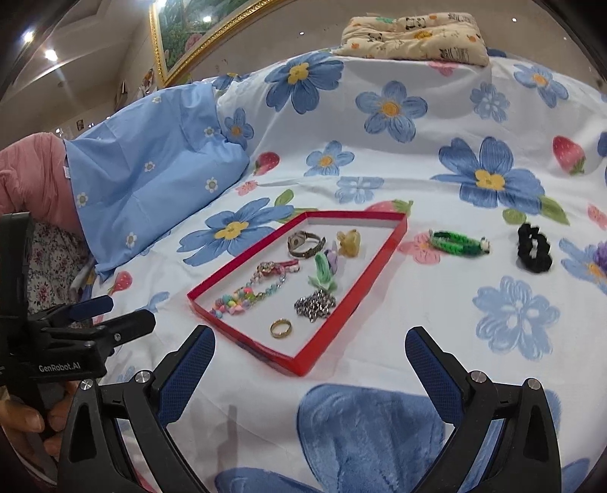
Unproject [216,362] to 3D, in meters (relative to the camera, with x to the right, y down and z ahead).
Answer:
(-0.081, 0.090, 0.182)

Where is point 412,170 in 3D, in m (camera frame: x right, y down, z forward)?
(0.243, -0.212, 0.481)

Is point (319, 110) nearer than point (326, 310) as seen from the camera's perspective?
No

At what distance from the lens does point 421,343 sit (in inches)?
3.60

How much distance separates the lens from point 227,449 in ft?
0.40

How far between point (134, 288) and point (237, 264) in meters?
0.26

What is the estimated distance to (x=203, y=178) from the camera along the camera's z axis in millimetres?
672

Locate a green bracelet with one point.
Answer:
(457, 243)

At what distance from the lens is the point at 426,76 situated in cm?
38.5

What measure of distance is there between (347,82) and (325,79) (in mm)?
65

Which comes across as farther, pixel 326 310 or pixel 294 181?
pixel 294 181

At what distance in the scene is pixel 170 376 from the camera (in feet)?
0.22

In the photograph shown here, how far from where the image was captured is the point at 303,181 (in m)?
0.58

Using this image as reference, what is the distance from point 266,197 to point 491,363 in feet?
1.96

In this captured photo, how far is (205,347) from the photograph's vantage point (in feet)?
0.32

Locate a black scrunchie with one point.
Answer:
(533, 253)

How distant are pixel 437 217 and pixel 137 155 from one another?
926 millimetres

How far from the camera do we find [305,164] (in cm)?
63.9

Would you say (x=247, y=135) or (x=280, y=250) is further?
(x=247, y=135)
